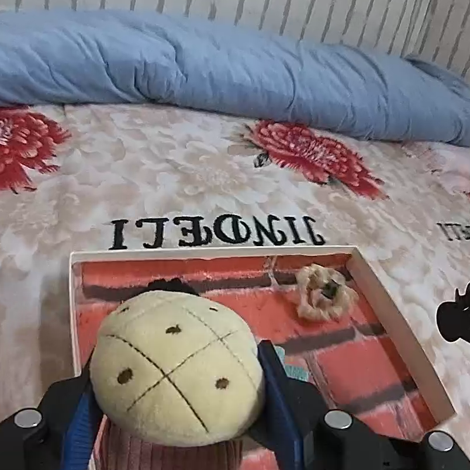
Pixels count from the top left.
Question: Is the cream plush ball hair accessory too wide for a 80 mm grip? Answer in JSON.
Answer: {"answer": false}

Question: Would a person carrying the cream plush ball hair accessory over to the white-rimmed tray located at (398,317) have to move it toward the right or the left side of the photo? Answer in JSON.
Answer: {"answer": "right"}

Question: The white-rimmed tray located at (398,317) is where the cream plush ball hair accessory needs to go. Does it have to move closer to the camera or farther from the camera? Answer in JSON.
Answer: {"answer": "farther"}

